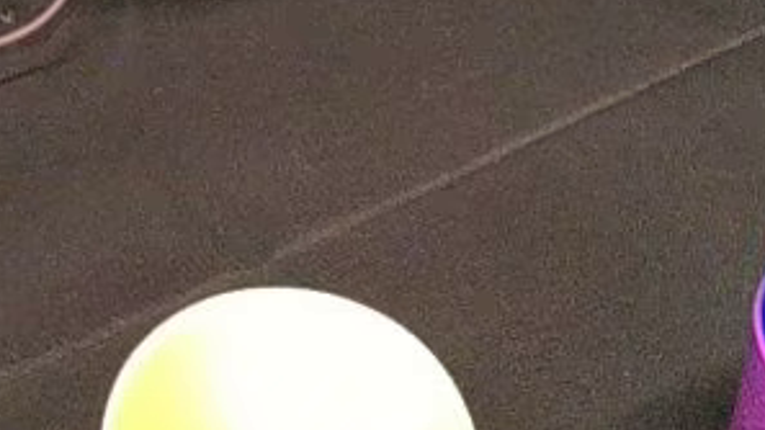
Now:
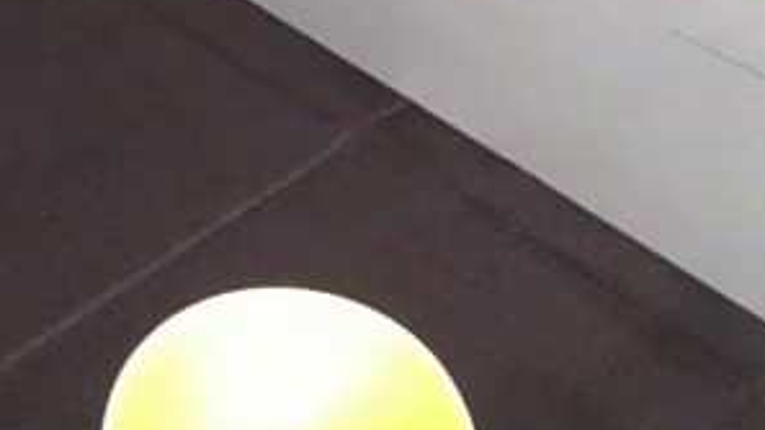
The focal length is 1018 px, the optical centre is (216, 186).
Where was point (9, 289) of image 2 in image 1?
[483, 92]
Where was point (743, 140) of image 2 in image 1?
out of view
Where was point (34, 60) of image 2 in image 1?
out of view
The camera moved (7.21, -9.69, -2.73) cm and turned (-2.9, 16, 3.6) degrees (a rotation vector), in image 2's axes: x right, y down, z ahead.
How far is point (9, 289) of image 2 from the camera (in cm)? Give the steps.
Same point in image 1: (483, 92)
Lens distortion: small
With the camera's turn undone = (483, 92) rotated by (2.9, -16, -3.6) degrees = (186, 36)
Shift in y = 36 - 289 = -253 px
Pixels from centre = 36 - 186 = -150 px
Depth = (focal length · move down - pixels from centre · move ahead) / shift = (1018 · (-9.69) - (-150) · (-2.73)) / (-253) = (-9864.42 - 409.5) / (-253) = -10273.92 / (-253) = 40.6 cm
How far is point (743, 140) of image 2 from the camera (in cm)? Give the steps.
Same point in image 1: out of view, so can't triangulate
Depth ≈ 67.0 cm
